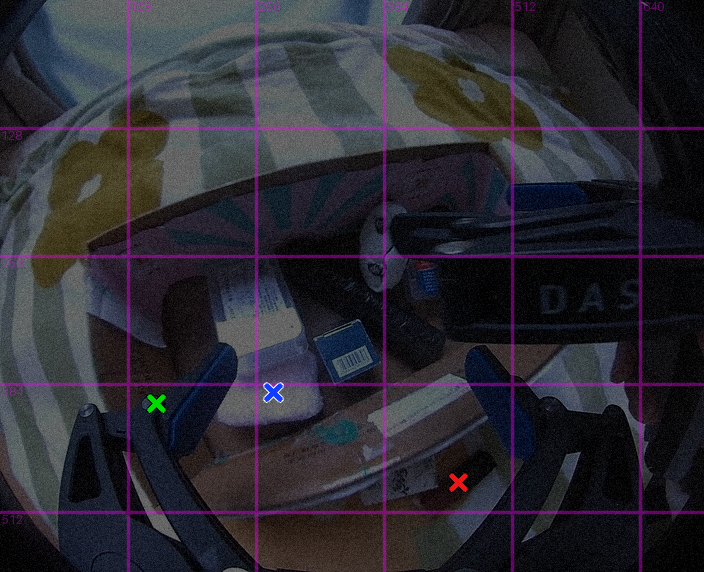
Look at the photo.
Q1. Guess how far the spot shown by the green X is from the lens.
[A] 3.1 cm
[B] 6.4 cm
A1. B

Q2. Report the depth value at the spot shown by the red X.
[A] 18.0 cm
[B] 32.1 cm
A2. A

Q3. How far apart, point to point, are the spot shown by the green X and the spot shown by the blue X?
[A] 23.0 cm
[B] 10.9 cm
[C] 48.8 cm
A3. B

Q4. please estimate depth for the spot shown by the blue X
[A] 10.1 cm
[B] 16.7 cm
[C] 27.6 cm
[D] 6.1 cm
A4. B

